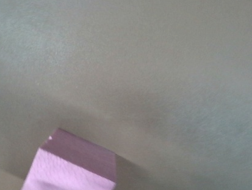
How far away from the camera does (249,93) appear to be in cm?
22.9

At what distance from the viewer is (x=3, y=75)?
0.212 meters

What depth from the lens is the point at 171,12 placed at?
21.8cm

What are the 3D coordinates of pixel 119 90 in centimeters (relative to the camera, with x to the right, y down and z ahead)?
(-0.6, -0.4, 22.1)

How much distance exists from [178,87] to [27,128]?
0.149m

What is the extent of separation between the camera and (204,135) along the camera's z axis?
23.0cm

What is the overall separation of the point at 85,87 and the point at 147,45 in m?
0.067

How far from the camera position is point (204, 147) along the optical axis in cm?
23.1

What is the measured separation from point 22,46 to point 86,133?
0.325 ft

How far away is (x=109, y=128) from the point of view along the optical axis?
22.4cm

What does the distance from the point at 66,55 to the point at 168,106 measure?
0.105m

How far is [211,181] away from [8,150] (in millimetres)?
203

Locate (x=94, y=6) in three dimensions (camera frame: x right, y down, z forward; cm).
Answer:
(-2.8, -7.7, 21.3)

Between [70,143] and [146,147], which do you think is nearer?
[70,143]

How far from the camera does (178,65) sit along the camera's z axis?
0.223 m

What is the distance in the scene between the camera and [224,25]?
0.222m

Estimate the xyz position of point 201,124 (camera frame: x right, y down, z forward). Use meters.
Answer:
(0.071, 0.028, 0.229)

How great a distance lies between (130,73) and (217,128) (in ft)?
0.318

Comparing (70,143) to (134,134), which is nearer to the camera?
(70,143)

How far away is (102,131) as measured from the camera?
22.4cm
